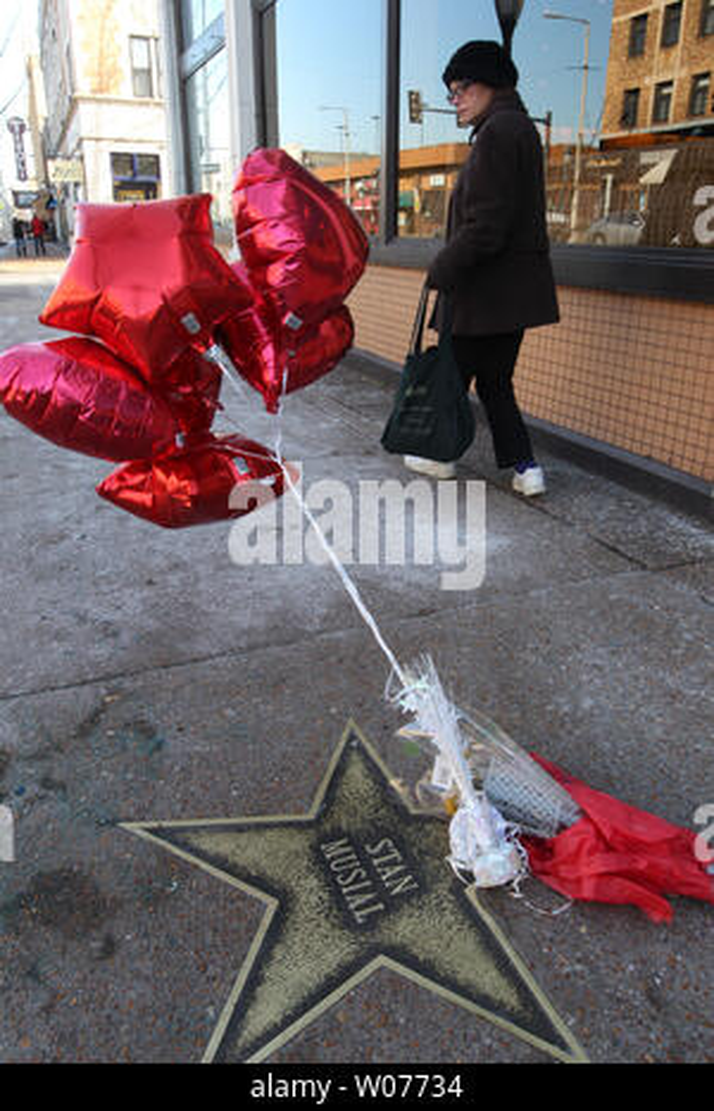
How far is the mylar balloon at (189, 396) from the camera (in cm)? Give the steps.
Opposite edges: (190, 349), (190, 434)
Physical span ≈ 23.6 cm
Apparent span = 434 − 349 = 85 px
Focal length ≈ 810 px
Distance = focal length × physical span / apparent span = 810 × 23.6 / 85 = 224.9 cm
